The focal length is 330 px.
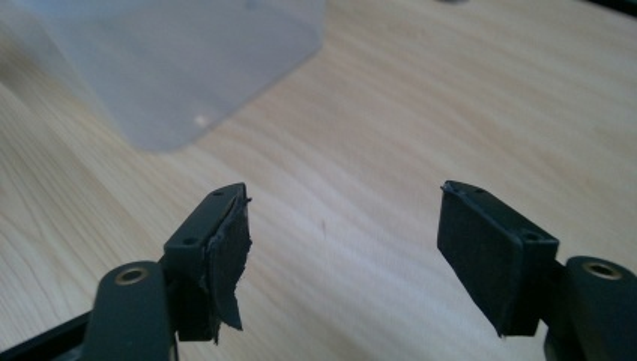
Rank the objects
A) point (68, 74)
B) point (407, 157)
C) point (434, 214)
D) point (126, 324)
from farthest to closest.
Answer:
1. point (68, 74)
2. point (407, 157)
3. point (434, 214)
4. point (126, 324)

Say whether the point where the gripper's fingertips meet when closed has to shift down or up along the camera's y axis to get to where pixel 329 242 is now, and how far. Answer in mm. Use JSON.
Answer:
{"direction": "down", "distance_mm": 26}

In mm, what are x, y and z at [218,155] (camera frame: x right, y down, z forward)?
(-60, -15, 199)

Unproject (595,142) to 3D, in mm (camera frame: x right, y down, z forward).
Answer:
(189, -26, 221)

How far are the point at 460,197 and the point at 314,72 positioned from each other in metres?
0.187

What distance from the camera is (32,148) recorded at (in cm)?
19.6

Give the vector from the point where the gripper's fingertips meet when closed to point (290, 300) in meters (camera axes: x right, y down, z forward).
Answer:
(-0.022, 0.050, 0.041)

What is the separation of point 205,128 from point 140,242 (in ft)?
0.262

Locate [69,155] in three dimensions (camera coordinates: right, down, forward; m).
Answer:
(-0.148, -0.015, 0.194)

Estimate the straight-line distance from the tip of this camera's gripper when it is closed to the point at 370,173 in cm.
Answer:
8.8

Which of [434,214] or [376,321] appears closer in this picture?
[376,321]

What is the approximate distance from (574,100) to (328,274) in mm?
233

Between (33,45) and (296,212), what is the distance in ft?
0.823

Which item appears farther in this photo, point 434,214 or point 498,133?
point 498,133

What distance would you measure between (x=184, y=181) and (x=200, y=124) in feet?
0.129

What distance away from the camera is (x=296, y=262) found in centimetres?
16.4

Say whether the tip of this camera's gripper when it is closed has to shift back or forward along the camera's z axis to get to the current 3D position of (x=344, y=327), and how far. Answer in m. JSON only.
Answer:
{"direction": "forward", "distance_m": 0.036}

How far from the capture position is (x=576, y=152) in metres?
0.215

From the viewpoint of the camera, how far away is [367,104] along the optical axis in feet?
0.760

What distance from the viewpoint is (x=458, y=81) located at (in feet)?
0.824

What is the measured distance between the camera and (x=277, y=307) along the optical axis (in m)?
0.151

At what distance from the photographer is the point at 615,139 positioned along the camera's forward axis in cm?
22.4

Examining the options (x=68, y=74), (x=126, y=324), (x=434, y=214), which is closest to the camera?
(x=126, y=324)

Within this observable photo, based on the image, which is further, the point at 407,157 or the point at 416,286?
the point at 407,157

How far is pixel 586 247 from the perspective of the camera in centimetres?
17.6

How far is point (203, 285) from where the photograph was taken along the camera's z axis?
0.219 ft

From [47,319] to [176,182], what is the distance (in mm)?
84
